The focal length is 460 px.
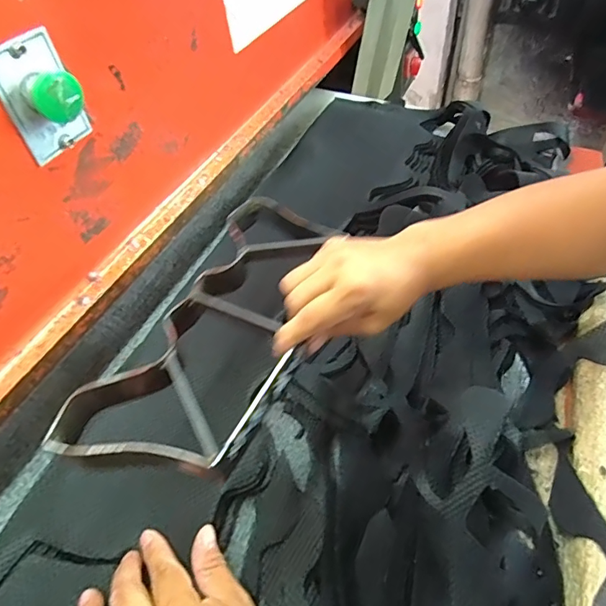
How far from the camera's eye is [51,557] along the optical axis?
39.4cm

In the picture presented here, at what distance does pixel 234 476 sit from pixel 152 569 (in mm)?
83

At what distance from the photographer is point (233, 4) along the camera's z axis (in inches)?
21.15

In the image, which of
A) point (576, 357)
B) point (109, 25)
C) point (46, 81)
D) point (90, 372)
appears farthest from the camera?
point (90, 372)

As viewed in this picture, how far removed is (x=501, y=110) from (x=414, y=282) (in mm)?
1942

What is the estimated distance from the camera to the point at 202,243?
2.068 feet

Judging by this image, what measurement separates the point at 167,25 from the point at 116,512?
17.81 inches

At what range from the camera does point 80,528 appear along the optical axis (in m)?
0.402

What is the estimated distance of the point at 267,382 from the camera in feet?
1.506

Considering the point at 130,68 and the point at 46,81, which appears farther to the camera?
the point at 130,68

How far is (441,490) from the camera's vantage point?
36.6cm

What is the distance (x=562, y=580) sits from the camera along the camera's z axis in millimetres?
373

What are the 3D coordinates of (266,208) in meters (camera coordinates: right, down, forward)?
(-0.034, -0.099, 0.468)

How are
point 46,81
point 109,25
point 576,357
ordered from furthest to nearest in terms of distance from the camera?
point 576,357 → point 109,25 → point 46,81

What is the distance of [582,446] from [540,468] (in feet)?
0.144

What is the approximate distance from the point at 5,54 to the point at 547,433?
550 mm

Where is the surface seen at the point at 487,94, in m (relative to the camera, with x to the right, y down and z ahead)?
(0.826, -0.937, 1.886)

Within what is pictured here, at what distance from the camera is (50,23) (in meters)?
0.361

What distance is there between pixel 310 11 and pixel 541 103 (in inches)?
61.65

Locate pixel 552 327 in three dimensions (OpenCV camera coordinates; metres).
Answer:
(0.281, 0.026, 0.488)

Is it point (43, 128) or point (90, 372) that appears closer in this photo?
point (43, 128)

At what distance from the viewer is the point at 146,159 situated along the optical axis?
498 mm

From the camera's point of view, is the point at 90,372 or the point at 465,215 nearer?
the point at 465,215
